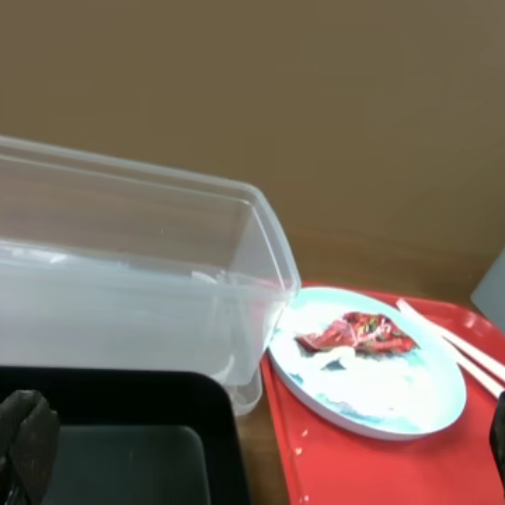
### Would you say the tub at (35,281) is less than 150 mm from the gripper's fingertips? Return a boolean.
false

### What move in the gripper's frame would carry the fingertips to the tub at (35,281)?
130 mm to the left, 50 mm down and 146 mm forward

